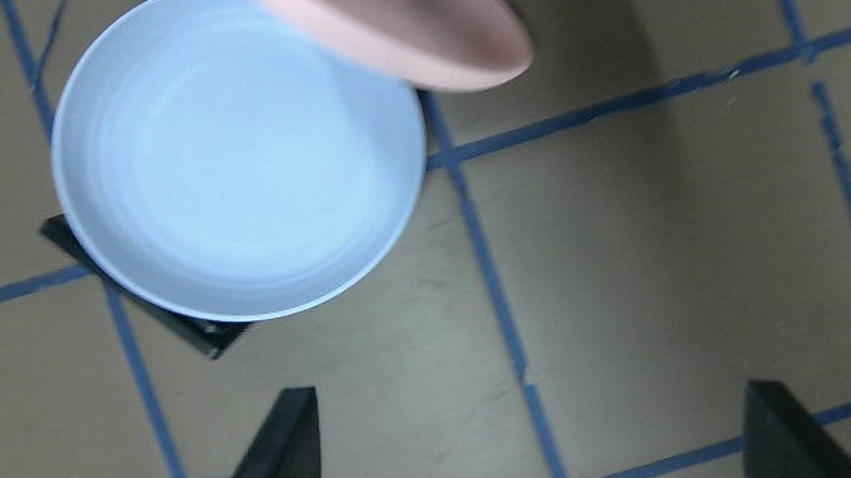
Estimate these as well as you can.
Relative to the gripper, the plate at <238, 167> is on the left.
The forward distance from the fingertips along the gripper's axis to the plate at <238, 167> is 27.4 centimetres.
